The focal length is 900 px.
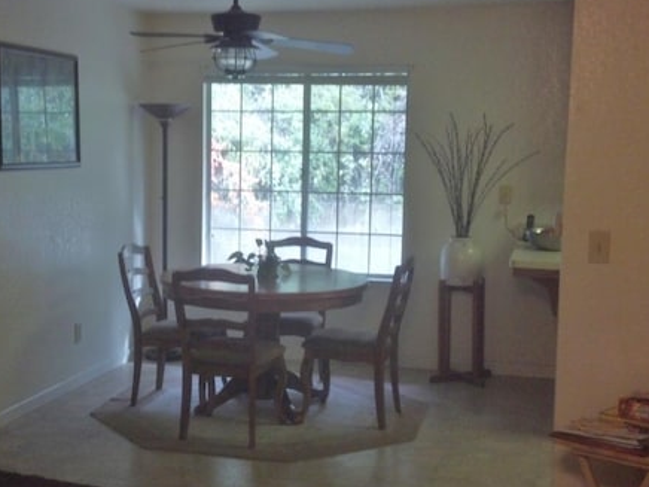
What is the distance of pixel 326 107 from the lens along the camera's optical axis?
19.2 ft

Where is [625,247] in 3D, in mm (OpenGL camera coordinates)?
(1006, -15, -3062)

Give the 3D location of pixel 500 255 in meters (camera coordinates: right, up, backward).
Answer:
(1.10, -0.07, -5.68)

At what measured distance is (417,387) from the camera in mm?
5396

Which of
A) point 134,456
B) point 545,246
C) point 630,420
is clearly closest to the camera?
point 630,420

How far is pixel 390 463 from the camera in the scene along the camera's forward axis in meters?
4.07

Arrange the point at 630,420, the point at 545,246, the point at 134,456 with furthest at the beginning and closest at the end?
the point at 545,246
the point at 134,456
the point at 630,420

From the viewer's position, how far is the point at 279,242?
214 inches

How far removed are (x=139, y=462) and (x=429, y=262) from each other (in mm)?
2514

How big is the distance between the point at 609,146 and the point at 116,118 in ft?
11.4

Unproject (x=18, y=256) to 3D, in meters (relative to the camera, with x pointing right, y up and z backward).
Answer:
(-1.57, -0.07, -4.52)

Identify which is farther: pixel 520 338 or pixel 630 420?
pixel 520 338

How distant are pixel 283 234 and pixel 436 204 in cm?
104

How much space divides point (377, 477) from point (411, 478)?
147mm

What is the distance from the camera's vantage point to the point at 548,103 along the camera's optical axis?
18.1ft

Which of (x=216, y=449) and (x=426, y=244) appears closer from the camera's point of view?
(x=216, y=449)

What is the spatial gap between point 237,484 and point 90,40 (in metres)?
2.85

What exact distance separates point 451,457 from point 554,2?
9.29 feet

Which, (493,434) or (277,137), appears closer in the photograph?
(493,434)

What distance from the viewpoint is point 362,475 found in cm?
391

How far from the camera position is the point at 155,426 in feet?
14.7

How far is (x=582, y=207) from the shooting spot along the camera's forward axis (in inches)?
121

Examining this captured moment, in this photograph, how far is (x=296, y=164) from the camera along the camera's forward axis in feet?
19.5
